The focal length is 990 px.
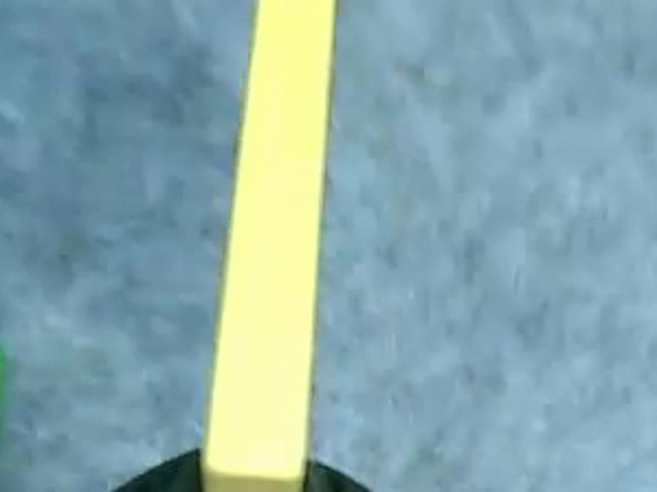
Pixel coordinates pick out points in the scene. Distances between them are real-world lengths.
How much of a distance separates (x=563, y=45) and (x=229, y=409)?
83 mm

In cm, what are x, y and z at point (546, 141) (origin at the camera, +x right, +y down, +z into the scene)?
(3.3, -1.6, 15.2)

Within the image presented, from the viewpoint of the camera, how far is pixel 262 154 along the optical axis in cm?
10.6

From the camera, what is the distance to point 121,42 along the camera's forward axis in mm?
146

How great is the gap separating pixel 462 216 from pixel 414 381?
2.8 centimetres

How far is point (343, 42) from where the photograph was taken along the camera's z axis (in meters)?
0.147

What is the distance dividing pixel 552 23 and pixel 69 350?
0.089 metres

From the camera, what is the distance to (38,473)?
0.524 feet

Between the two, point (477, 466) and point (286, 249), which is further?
point (477, 466)

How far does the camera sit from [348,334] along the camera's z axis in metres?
0.157

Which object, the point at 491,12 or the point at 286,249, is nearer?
the point at 286,249

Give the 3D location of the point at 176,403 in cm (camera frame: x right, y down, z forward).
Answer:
(-2.4, 2.5, 15.8)

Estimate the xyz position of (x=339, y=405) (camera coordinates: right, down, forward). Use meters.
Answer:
(0.002, 0.026, 0.159)

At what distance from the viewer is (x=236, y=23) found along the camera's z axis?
146 mm

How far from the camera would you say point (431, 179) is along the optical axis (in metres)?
0.152

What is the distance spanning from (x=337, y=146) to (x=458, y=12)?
0.086ft

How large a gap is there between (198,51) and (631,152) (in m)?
0.067

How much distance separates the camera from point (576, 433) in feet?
0.531

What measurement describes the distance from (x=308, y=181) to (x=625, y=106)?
0.067 meters

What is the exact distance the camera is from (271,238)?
0.336 feet
